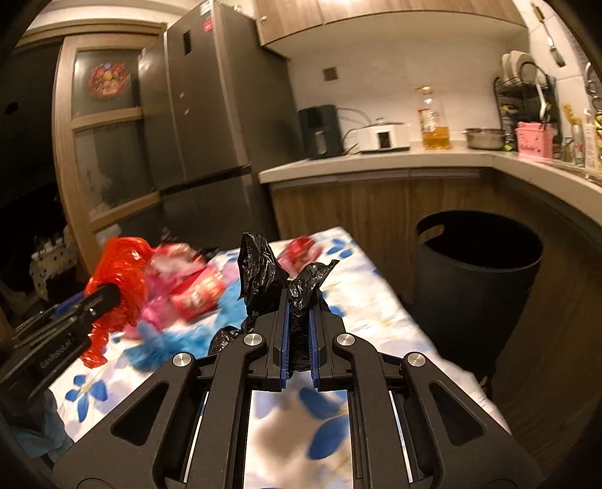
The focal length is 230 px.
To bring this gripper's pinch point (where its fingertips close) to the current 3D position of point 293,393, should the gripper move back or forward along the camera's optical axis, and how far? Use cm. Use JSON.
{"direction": "forward", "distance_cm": 6.1}

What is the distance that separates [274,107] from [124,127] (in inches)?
38.46

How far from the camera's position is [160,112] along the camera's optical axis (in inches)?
37.37

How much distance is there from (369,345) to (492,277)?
0.213m

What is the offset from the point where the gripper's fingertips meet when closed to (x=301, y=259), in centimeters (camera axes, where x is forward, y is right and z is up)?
(24.9, 0.5, 0.4)

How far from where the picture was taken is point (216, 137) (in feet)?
2.876

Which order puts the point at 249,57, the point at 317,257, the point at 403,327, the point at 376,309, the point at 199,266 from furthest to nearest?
the point at 249,57 > the point at 317,257 > the point at 199,266 > the point at 376,309 > the point at 403,327

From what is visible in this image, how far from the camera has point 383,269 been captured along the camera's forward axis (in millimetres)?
959

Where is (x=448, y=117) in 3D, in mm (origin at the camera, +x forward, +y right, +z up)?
(980, 876, 712)

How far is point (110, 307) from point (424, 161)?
896mm

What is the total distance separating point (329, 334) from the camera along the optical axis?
0.274 feet

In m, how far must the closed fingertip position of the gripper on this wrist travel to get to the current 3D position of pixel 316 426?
0.132

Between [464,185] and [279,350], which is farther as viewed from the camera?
[464,185]

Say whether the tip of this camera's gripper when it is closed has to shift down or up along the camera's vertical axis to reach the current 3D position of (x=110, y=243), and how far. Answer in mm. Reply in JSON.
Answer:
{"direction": "up", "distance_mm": 33}

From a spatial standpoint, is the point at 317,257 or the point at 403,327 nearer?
the point at 403,327

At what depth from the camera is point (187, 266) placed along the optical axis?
1.101 feet

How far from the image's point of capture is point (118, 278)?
0.135 m

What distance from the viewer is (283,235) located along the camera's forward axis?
1.110 metres

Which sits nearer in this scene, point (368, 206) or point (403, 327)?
point (403, 327)

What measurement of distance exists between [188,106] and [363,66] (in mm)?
1028

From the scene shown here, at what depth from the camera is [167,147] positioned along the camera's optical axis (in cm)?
102.5

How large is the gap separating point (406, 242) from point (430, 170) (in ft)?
1.011

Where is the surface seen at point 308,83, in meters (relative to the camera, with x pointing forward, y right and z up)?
(1.238, 0.065, 1.012)

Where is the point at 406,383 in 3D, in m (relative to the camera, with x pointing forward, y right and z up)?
(0.060, 0.036, -0.048)

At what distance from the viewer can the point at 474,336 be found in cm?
21.6

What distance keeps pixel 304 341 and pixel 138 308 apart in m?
0.146

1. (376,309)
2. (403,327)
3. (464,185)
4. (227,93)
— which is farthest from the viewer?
(227,93)
